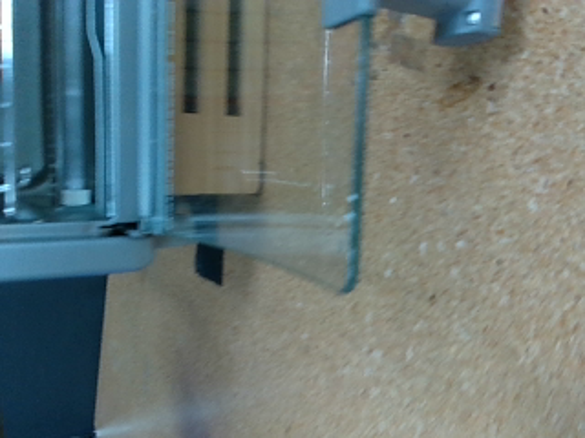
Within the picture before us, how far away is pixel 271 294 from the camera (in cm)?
32.5

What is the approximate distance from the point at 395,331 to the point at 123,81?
182 mm

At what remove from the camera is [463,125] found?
0.639 ft

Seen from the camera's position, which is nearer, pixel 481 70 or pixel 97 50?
pixel 481 70

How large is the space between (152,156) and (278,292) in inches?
4.03

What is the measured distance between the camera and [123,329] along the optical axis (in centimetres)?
66.3

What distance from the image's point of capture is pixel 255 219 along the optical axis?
327 millimetres

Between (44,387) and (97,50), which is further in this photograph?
(44,387)

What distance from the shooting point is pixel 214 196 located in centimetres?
31.5

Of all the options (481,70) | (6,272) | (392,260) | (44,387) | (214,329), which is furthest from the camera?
(44,387)

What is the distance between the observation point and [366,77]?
149 millimetres

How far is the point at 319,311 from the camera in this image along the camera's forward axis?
280 mm

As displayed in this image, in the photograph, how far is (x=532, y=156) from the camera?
0.562 ft

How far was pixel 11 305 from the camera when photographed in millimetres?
697

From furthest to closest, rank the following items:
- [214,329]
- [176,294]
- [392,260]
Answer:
[176,294], [214,329], [392,260]

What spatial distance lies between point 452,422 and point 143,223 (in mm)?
177

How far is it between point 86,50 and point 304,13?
172 mm

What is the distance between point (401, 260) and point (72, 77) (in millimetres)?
270

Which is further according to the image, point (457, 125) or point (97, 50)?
point (97, 50)

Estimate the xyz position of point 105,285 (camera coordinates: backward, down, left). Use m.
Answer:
(-0.747, 0.090, 0.262)

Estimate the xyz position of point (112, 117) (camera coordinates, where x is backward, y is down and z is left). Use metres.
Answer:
(-0.287, -0.051, 0.097)

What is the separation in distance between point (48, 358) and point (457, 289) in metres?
0.70

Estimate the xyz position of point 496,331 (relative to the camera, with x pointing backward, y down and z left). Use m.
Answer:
(-0.184, 0.037, -0.064)
